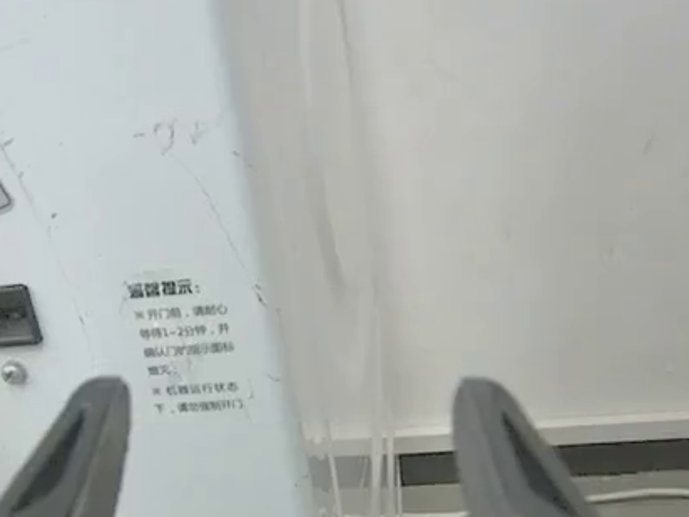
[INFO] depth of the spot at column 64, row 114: 22 centimetres
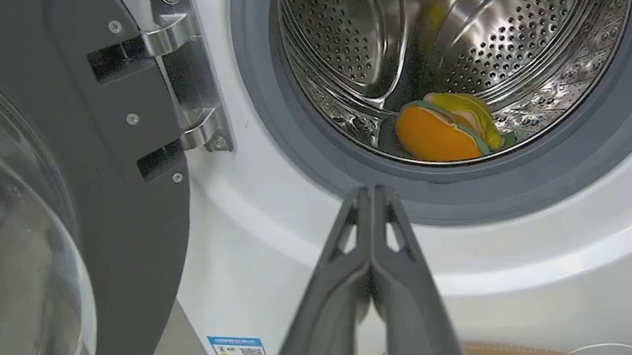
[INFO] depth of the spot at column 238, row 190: 41 centimetres
